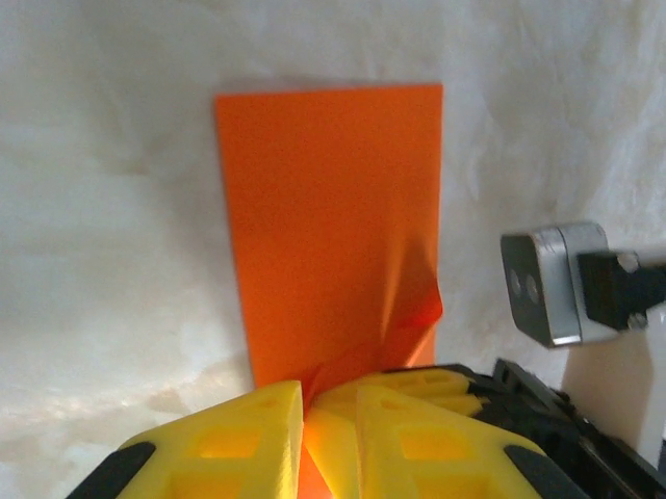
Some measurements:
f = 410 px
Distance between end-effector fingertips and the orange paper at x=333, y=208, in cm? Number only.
7.2
